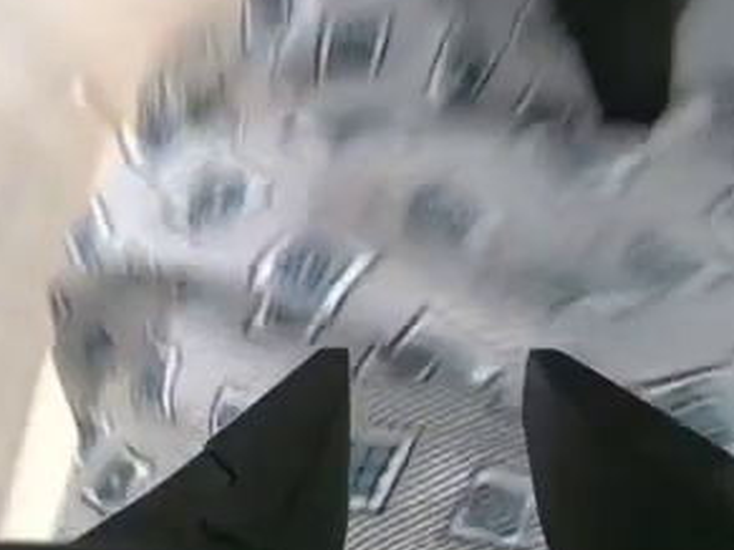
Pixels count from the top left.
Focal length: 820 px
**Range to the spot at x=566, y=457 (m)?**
0.090 m

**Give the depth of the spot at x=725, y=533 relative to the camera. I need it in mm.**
62 mm

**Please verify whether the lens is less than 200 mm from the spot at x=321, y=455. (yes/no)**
yes

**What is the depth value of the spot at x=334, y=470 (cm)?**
8.4 cm

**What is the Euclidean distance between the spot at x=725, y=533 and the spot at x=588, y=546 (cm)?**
2.4 cm

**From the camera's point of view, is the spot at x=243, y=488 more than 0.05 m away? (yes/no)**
yes

